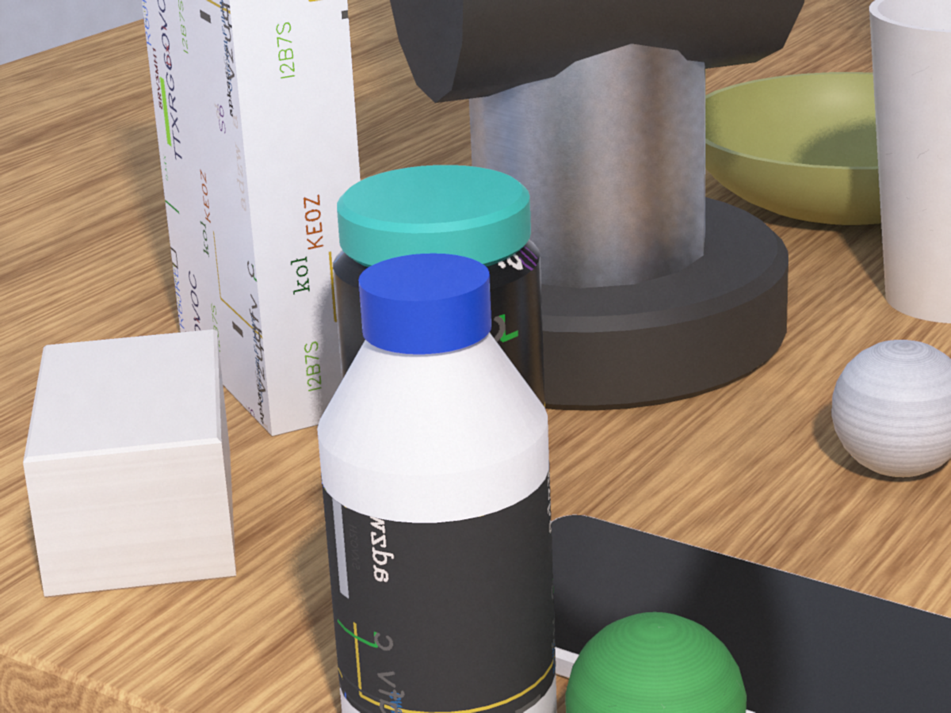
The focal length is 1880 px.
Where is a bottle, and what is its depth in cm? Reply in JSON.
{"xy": [437, 505], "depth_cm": 42.5}
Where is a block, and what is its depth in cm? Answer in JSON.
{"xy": [131, 464], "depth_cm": 53.2}
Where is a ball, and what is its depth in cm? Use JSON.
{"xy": [895, 408], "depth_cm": 56.6}
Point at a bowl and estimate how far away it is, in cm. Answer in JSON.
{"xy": [802, 135], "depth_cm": 87.2}
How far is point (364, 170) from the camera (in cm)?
89.8
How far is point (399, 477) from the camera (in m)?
0.423
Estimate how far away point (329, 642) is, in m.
0.517
